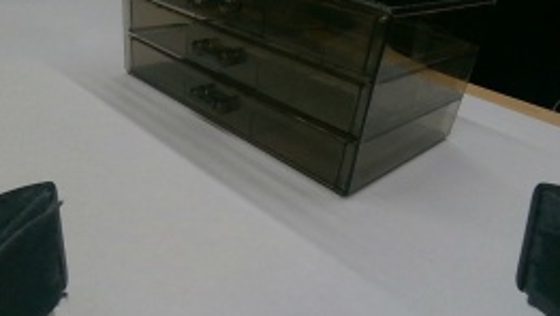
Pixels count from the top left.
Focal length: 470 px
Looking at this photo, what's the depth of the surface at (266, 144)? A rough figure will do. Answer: 30cm
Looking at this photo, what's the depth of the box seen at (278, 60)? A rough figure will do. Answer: 27cm
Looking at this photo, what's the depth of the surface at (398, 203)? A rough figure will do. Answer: 27cm
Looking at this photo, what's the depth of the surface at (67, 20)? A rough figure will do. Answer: 52cm
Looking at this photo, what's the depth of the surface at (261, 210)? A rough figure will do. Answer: 25cm
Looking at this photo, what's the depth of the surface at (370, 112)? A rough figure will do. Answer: 25cm
